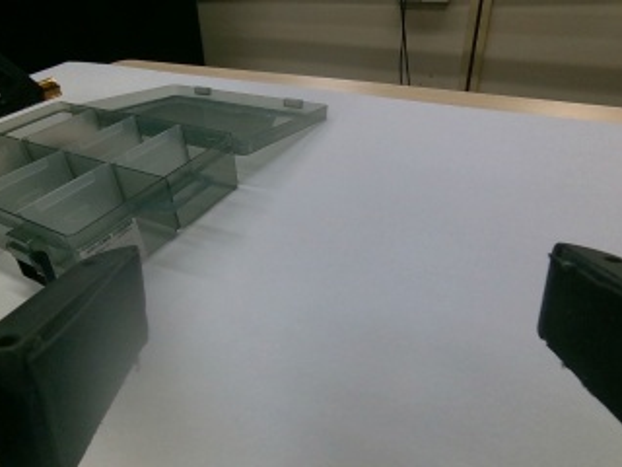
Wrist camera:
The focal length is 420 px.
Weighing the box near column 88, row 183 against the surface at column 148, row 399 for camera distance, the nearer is the surface at column 148, row 399.
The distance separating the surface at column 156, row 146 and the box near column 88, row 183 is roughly 0.06 meters.
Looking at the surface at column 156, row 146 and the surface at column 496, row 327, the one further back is the surface at column 156, row 146.
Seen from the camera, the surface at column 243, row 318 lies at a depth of 0.21 meters.
